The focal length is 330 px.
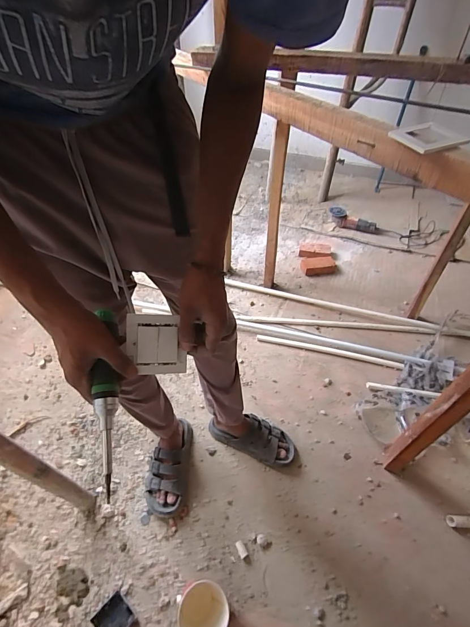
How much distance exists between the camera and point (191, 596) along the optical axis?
73.3 centimetres

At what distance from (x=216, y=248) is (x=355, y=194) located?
1.95m

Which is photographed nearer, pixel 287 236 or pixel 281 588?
pixel 281 588

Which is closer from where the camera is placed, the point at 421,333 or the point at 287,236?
the point at 421,333

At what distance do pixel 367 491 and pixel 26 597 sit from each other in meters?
0.90

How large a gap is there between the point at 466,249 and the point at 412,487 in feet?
4.14

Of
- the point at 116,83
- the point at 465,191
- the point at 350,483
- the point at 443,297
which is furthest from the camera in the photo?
the point at 443,297

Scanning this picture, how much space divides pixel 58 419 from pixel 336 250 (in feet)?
4.68

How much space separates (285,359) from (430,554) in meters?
0.68

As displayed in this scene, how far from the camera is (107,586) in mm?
789

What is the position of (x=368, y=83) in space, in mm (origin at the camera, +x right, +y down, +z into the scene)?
(677, -1161, 1656)

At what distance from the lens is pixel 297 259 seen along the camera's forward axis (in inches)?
64.63

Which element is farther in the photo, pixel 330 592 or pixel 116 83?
pixel 330 592

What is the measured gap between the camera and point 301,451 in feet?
3.32

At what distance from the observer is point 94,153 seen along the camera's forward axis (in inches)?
17.35

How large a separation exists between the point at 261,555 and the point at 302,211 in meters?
1.70

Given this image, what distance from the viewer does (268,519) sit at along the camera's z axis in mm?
891

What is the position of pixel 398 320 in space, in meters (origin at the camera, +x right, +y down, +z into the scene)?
(0.682, 0.029, 1.362)

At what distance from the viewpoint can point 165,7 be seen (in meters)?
0.24

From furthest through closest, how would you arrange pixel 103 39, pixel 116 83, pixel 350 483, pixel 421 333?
pixel 421 333, pixel 350 483, pixel 116 83, pixel 103 39

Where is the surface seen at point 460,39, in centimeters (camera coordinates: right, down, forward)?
(98.3, -119.3, 143.0)

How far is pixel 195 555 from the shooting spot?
0.83 meters

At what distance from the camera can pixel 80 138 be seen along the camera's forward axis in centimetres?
42.3
